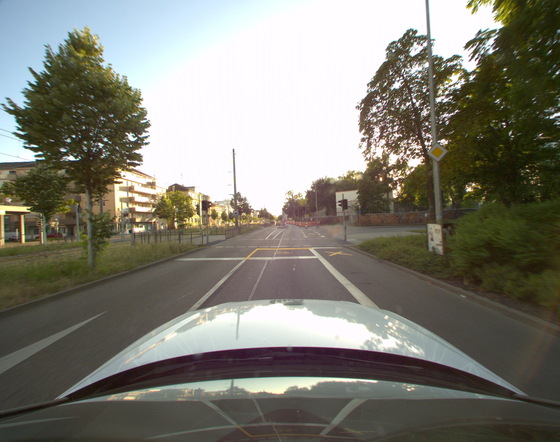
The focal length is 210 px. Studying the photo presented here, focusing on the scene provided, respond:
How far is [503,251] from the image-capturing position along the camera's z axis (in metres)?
4.16

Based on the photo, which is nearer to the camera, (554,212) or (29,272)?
(554,212)

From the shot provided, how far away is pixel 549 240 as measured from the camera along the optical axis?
3160mm

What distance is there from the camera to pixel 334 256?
28.6 ft

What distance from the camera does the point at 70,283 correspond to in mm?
5046

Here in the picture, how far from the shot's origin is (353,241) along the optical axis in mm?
14102

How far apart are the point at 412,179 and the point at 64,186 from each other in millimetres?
25352

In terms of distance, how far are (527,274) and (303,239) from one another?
14.4m

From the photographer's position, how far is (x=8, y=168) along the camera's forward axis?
5102cm

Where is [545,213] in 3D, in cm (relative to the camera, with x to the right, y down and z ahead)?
(620, -14, 497)

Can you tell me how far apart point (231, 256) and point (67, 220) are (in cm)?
6194

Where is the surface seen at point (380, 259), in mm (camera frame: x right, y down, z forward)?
(3489, 1424, 7546)

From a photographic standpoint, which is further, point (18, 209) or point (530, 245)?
point (18, 209)

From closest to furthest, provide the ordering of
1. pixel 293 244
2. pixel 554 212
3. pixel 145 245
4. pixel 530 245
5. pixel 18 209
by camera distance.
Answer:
pixel 530 245 < pixel 554 212 < pixel 145 245 < pixel 293 244 < pixel 18 209

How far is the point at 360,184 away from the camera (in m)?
35.8

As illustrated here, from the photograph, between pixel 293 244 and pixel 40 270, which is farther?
pixel 293 244

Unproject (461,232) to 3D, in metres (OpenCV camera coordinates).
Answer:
(4.20, 0.29, 4.94)

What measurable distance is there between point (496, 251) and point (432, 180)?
6.34 m

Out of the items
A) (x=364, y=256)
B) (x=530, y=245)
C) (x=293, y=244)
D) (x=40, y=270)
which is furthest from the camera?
(x=293, y=244)

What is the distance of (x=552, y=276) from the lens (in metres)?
3.19

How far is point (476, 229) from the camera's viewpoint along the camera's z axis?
442cm

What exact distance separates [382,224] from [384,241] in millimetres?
29838

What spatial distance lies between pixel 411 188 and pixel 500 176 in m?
9.13
